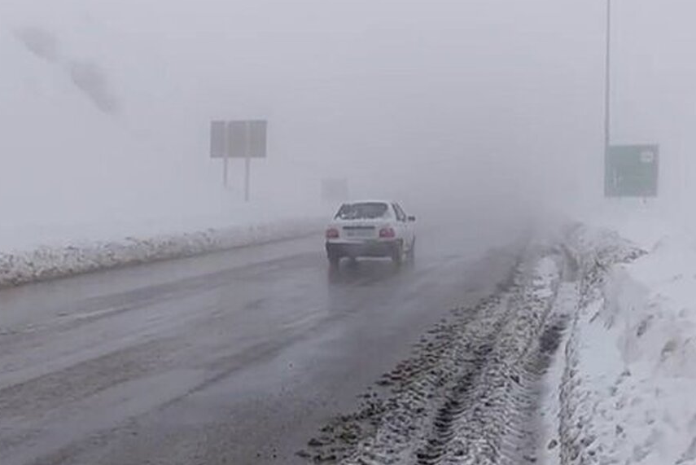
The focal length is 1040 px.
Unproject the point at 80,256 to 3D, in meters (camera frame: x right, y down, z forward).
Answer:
(-6.06, 0.54, 23.74)

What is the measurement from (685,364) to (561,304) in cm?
996

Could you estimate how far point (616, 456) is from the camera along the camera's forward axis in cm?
618

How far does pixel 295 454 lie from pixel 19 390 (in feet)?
10.5

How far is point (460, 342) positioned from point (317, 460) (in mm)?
5466

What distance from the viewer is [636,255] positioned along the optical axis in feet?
59.2

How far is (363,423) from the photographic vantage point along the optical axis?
330 inches

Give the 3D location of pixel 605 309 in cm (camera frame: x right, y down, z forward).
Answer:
(296, 88, 1182)

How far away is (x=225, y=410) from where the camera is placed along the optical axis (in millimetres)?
8705

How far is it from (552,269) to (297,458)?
54.7ft

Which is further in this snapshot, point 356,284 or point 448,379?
point 356,284

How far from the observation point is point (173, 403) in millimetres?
8904

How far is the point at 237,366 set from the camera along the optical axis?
10830 mm

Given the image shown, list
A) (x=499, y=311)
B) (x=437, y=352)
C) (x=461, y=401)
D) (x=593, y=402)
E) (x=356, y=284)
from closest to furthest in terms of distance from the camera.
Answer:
(x=593, y=402) → (x=461, y=401) → (x=437, y=352) → (x=499, y=311) → (x=356, y=284)

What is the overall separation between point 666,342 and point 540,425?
4.84 ft

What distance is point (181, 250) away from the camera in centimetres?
2879

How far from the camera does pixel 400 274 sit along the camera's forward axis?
871 inches

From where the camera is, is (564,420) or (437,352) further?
(437,352)

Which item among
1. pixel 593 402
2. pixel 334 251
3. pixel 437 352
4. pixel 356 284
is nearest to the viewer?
pixel 593 402

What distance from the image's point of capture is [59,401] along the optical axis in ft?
29.2

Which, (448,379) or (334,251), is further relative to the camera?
(334,251)

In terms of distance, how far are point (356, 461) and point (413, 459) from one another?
1.36 feet

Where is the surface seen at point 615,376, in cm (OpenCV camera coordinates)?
(215, 116, 824)
